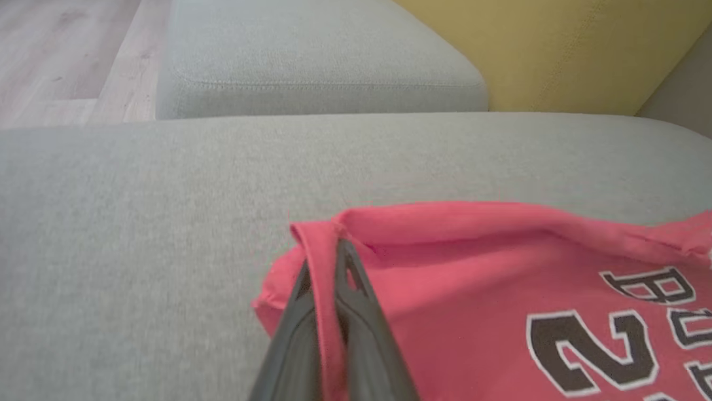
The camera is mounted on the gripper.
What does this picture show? A gripper is holding the edge of a pinkish-red garment with dark, white-outlined lettering, which lies on a grey sofa with a yellow cushion behind it.
Tell me the distance from the viewpoint to the surface at (120,357). Use inches. Answer in JSON. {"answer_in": 5.1}
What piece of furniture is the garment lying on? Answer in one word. Sofa
Which one is deeper in the image, the surface at (96,396) or the yellow backrest @ (566,38)? Answer in JSON. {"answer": "yellow backrest @ (566,38)"}
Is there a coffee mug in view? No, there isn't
